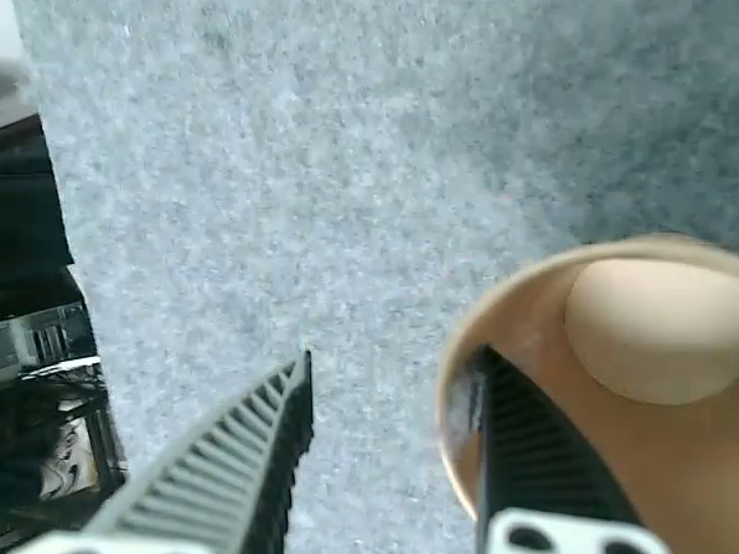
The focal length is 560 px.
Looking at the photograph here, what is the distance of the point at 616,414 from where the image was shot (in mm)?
185

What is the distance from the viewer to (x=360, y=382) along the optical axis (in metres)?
0.26

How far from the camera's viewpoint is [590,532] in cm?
7.4

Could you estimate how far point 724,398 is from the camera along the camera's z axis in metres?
0.17

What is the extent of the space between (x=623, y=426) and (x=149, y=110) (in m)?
0.27

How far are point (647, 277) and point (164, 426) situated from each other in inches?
11.04

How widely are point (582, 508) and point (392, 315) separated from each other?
0.517ft

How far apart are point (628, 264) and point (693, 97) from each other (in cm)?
5.5

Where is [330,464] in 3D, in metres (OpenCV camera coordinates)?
(-0.019, 0.090, 0.269)

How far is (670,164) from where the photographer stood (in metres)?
0.18

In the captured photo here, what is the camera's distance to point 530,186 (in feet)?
0.66

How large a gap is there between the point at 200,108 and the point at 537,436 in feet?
0.78

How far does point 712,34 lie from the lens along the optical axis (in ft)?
0.55

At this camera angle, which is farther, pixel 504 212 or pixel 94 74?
pixel 94 74

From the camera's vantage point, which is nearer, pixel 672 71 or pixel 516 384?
pixel 516 384

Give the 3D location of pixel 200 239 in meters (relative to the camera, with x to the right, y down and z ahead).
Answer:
(-0.088, -0.019, 0.292)

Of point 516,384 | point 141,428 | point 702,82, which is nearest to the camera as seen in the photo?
point 516,384

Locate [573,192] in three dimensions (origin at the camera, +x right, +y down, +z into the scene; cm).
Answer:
(7.1, -2.9, 19.4)

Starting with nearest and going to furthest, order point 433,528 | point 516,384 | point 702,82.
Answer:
point 516,384
point 702,82
point 433,528

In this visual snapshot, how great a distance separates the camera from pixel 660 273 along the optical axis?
17.7 centimetres

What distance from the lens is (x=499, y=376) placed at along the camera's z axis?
0.388ft

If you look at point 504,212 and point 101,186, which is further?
point 101,186

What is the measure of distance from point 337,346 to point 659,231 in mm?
141
